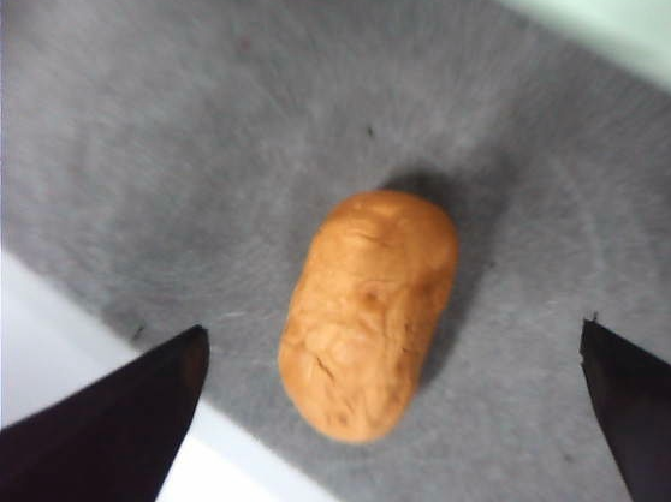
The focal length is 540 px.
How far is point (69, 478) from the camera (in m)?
0.078
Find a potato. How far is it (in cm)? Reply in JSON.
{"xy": [369, 298], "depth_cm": 17.3}
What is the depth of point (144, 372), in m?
0.098
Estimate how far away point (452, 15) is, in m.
0.207
